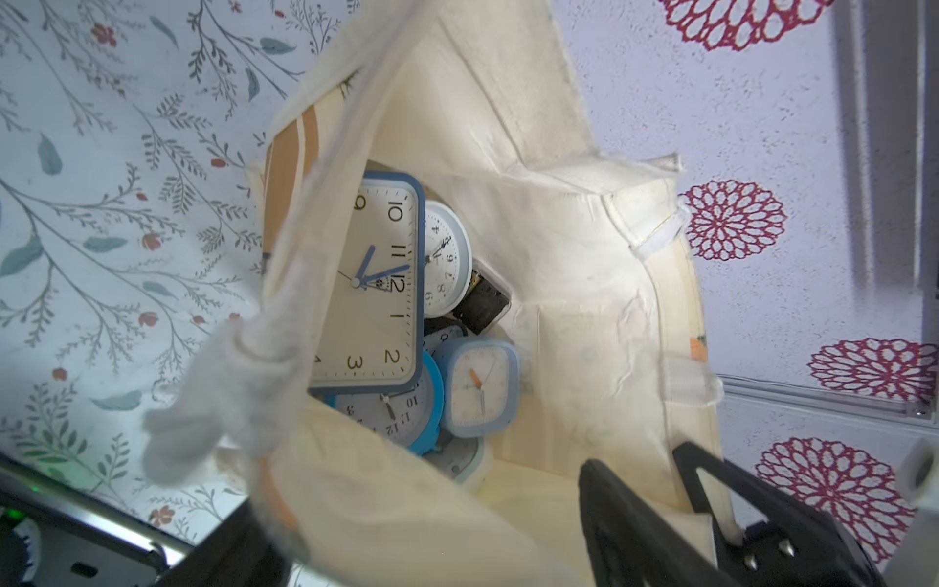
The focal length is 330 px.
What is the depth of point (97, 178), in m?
0.240
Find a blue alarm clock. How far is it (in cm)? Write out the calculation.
Location: (480, 365)
Edges: (474, 337), (485, 434)
Size in the image = sqrt((485 - 474)^2 + (434 - 337)^2) = 98 px
True size ≈ 8.3 cm
Depth = focal length * true size / size in the image = 330 * 8.3 / 98 = 27.9 cm
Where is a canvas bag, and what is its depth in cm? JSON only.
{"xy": [480, 96], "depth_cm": 16.6}
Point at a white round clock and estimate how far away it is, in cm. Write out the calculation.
Location: (448, 253)
Edges: (447, 207), (447, 311)
Size in the image = 311 - 207 = 104 px
True size ≈ 8.1 cm
Depth = focal length * true size / size in the image = 330 * 8.1 / 104 = 25.7 cm
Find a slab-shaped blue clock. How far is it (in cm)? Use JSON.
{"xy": [373, 265], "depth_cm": 20.8}
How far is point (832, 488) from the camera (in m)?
0.633
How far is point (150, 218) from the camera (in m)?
0.257
